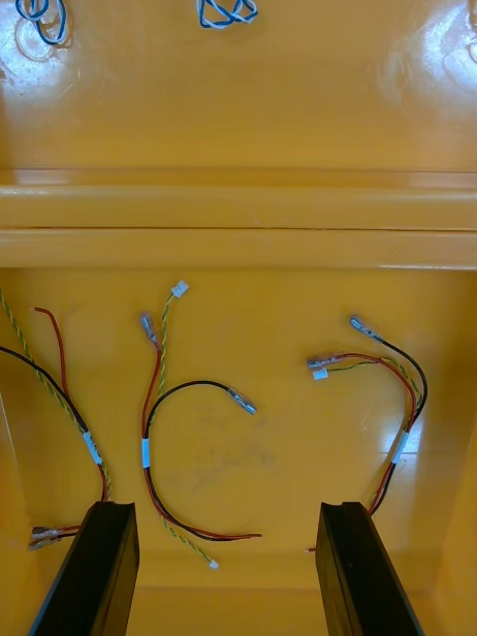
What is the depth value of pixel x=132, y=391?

Pixel x=132, y=391 lies at roughly 25 cm from the camera.

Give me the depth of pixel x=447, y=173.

The estimated depth of pixel x=447, y=173 from the camera is 21 cm.

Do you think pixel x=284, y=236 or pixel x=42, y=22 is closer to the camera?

Between pixel x=284, y=236 and pixel x=42, y=22, the lens is nearest to pixel x=284, y=236.

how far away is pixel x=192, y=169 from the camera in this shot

Pixel x=192, y=169 sits 20 cm from the camera.

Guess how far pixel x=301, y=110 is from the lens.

The distance from the camera to pixel x=301, y=110 is 19 cm.

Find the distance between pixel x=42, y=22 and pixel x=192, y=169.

The distance of pixel x=42, y=22 from pixel x=192, y=169 is about 9 cm.

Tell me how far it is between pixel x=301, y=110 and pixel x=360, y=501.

distance from pixel x=301, y=110 to pixel x=360, y=501 is roughly 25 cm

